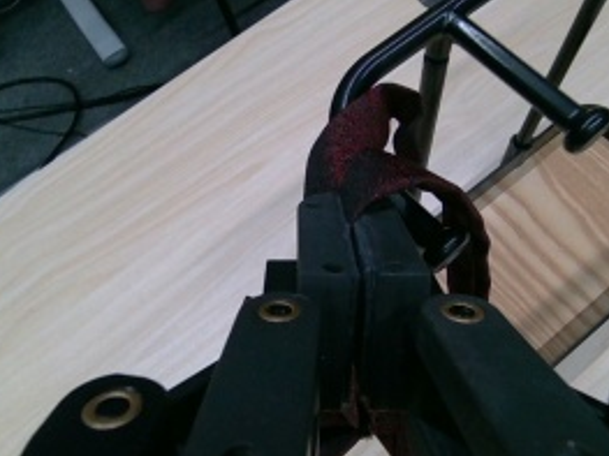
what depth is the spot at <360, 357> at
I need it in mm. Digits only.
88
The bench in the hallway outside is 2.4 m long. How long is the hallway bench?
2.4 m
depth of the black metal rack at <512, 72>
I need it in mm. Digits only.
129
Depth of the spot at <5, 70> from the viewer, in mm? Digits only.
1383
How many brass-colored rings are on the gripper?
There are three brass-colored rings.
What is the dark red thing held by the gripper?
A strip of fabric
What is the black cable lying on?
The black cable is lying on the dark floor.
